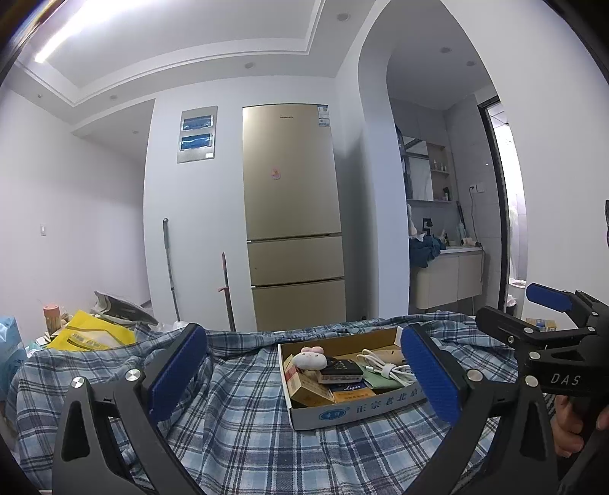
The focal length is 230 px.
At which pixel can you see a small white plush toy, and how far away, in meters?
(312,357), 0.281 meters

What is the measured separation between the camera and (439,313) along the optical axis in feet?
1.480

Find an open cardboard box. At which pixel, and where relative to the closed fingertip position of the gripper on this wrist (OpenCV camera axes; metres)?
[354, 411], offset (0.059, 0.146, 0.095)

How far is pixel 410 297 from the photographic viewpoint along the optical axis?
5.189 feet

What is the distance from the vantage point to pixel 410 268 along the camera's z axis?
60.79 inches

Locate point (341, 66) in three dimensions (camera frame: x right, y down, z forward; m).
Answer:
(0.325, -1.668, 1.519)

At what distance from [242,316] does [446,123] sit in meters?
2.771

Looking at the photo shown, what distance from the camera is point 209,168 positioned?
163.2 cm

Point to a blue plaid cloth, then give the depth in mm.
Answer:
[243, 411], 261 mm

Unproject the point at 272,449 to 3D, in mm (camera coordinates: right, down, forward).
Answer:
(-35, 213, 191)

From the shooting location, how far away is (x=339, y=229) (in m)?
1.298

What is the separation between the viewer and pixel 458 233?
186.5 cm

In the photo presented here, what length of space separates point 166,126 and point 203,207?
2.858 feet

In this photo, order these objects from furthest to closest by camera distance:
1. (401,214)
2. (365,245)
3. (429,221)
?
(429,221) → (365,245) → (401,214)

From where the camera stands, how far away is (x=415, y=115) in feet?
6.027

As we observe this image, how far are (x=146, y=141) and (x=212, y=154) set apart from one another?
1686mm

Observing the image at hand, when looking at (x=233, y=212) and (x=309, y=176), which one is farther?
(x=233, y=212)

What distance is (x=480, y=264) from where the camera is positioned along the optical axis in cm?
153.3

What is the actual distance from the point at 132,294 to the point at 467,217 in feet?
13.527

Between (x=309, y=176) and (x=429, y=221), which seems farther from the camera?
(x=429, y=221)
